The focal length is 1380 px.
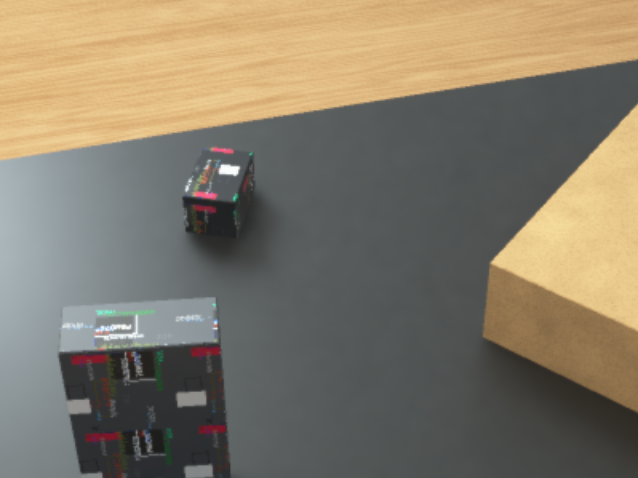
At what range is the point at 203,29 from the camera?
2.686m

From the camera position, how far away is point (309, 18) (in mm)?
2714

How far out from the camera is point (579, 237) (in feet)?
3.364

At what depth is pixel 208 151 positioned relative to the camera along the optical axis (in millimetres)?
1168

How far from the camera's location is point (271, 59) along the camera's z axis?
2608 millimetres

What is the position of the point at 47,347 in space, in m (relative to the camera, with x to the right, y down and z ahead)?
(-0.207, 0.083, 1.053)

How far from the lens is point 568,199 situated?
41.67 inches

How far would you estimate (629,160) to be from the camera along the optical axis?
43.03 inches

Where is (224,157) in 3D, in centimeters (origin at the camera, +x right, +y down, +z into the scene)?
(-7.9, -6.9, 116.1)

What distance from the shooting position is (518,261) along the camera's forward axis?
100.6 cm

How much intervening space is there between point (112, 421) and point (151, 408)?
26mm

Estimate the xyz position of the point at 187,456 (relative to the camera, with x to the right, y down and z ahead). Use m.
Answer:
(-0.084, 0.139, 0.887)

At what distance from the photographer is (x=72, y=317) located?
0.836 metres

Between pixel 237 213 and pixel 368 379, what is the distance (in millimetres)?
194
